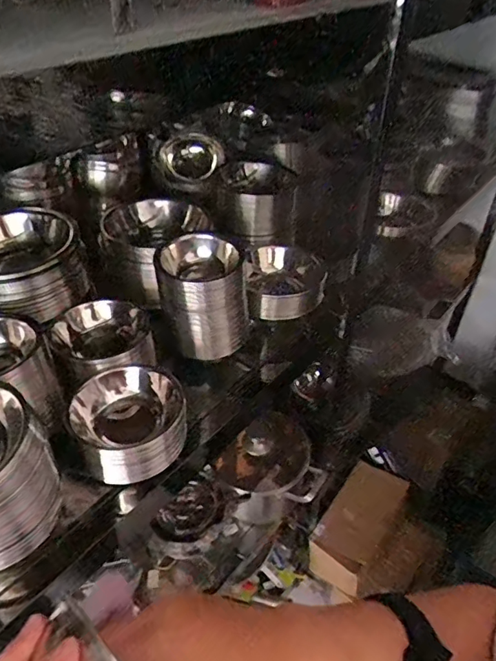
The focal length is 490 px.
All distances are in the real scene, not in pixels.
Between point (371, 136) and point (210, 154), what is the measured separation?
31.7 cm

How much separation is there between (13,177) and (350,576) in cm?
118.8

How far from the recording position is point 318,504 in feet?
4.856

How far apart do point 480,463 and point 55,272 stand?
3.923 feet

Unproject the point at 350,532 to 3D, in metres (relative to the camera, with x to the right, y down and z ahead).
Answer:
(0.295, 0.582, 1.415)

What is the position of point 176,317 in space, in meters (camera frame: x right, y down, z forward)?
(-0.101, -0.019, 0.698)

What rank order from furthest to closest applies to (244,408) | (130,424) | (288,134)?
(288,134)
(244,408)
(130,424)

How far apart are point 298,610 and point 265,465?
720 millimetres

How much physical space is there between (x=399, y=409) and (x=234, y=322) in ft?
2.811

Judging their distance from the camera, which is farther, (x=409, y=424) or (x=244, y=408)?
(x=409, y=424)

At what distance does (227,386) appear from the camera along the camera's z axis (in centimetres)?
101.2

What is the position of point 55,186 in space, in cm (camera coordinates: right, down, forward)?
(-32.0, -23.8, 81.5)

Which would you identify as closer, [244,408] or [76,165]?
[76,165]

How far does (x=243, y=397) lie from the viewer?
1.019m

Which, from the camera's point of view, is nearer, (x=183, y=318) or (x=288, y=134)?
(x=183, y=318)

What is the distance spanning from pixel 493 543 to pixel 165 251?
1255mm

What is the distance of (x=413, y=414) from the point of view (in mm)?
1389

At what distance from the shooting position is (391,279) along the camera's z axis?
4.069 feet

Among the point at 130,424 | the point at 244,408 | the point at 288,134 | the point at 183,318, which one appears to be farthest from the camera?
the point at 288,134

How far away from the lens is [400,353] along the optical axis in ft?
4.587

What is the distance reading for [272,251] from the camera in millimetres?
839

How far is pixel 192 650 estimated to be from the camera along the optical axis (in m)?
0.284

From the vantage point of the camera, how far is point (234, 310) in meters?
0.716
